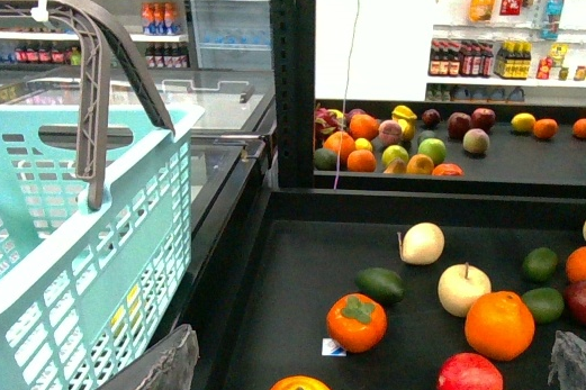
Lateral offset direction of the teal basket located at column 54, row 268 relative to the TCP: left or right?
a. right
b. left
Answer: b.
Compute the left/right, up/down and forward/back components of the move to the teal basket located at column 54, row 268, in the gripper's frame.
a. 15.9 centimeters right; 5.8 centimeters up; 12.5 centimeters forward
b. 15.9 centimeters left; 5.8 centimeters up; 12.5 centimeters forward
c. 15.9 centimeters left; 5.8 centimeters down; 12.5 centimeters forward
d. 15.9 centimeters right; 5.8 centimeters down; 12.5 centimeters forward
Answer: c.
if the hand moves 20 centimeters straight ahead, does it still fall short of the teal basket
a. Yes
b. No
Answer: b.
